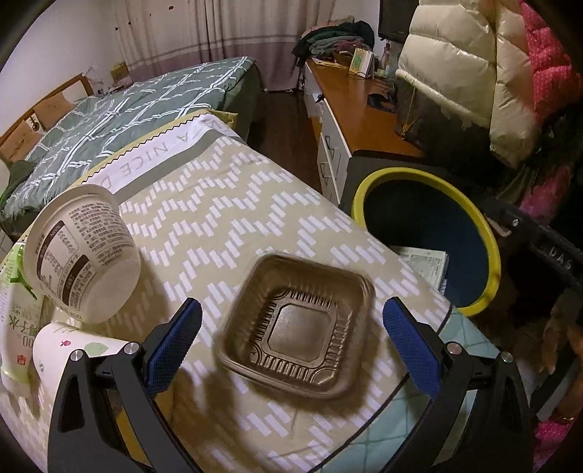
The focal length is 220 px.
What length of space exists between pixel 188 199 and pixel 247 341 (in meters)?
0.139

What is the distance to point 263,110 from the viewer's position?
2036mm

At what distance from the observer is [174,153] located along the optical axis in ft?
0.716

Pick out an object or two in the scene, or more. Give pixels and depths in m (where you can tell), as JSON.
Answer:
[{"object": "brown plastic tray", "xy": [297, 323], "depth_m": 0.123}, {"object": "patterned cloth", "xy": [226, 218], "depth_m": 0.177}, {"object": "cream puffer jacket", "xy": [459, 69]}]

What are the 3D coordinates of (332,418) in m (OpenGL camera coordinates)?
(0.025, -0.101, -0.095)

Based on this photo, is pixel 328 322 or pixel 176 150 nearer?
pixel 328 322

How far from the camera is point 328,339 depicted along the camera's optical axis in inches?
4.50

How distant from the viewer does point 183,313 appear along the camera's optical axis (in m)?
0.091

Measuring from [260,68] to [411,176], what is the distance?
2.679 metres

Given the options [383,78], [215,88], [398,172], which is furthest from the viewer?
[383,78]

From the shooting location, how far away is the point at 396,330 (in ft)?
0.306

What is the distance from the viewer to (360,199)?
0.255 meters

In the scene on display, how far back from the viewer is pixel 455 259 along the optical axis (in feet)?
0.984

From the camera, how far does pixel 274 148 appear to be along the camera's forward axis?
1.600 meters

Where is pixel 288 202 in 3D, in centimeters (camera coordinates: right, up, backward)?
(0.0, 3.2, -18.7)

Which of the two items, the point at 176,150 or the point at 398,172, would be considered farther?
the point at 398,172

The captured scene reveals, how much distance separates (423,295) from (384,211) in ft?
0.725

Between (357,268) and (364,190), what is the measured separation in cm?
14.7
